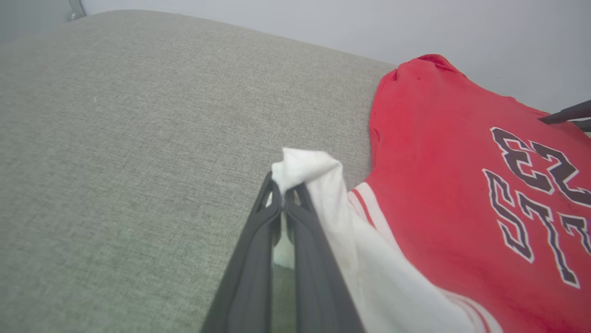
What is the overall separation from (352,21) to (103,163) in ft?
1.653

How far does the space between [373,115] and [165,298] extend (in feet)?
0.631

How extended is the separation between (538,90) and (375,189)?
0.647 metres

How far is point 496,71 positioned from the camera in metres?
0.484

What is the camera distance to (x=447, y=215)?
141mm

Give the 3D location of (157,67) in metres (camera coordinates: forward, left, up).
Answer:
(0.211, 0.130, 0.087)

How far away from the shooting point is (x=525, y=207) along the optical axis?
0.162 m

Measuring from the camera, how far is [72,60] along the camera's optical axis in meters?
0.204

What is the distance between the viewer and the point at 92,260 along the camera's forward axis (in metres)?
0.104

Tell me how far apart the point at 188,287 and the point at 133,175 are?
7.5cm

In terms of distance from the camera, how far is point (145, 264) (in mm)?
107

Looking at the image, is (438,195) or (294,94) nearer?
(438,195)

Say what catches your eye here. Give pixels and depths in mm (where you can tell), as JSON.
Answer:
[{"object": "garment", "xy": [438, 184], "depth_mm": 157}, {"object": "pale wall", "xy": [323, 18], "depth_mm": 474}, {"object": "white cloth", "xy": [304, 167]}]

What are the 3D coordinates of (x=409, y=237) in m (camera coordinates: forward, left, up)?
(0.125, -0.064, -0.044)

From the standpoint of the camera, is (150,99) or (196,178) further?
(150,99)

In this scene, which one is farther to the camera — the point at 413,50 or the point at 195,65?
the point at 413,50

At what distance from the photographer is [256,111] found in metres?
0.188

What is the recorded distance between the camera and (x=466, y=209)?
14.7 cm
